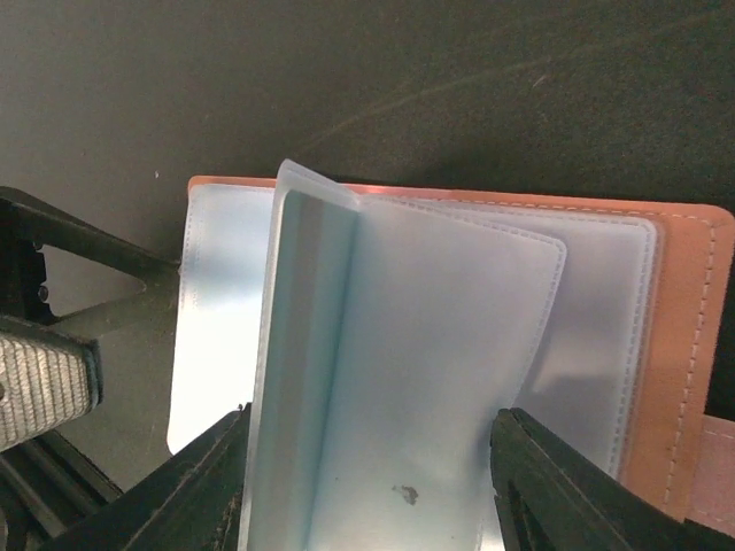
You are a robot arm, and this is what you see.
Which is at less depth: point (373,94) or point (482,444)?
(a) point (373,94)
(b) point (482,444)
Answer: b
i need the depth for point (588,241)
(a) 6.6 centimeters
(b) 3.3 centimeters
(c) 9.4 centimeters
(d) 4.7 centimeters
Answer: c
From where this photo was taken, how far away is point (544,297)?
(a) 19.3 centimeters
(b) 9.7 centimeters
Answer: b
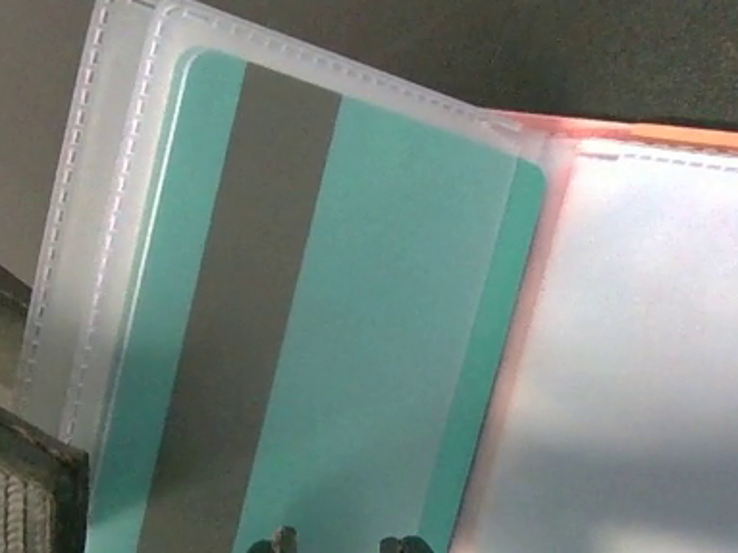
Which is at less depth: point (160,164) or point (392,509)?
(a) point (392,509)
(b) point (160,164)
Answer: b
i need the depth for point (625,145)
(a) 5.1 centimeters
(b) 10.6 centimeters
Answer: b
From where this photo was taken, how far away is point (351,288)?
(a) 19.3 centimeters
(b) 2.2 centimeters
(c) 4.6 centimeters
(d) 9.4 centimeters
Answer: d
